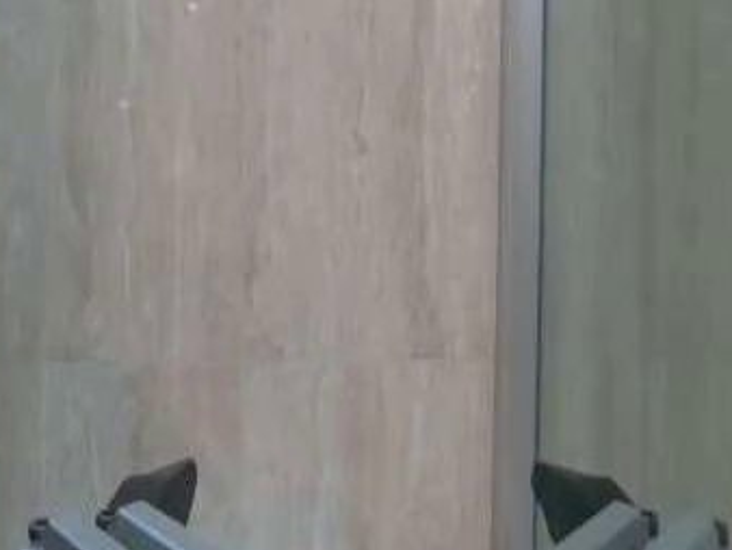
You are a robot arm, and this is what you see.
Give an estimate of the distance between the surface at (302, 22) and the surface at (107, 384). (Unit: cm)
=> 31.9
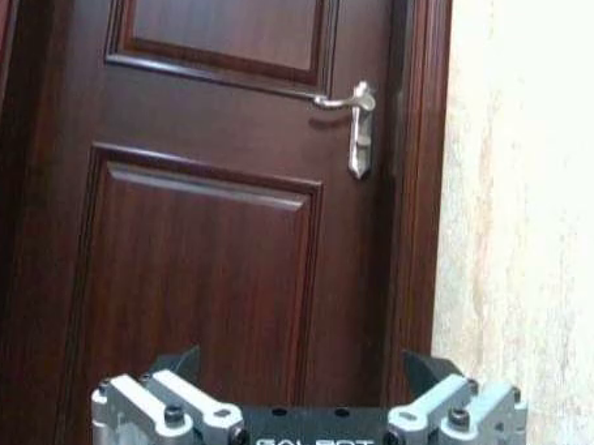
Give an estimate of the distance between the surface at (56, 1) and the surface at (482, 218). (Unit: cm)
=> 84.9
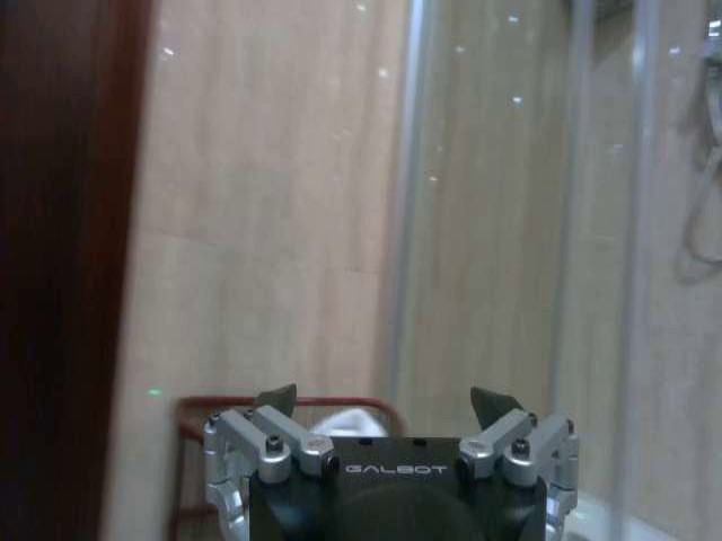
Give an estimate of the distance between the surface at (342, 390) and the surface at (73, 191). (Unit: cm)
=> 54.2
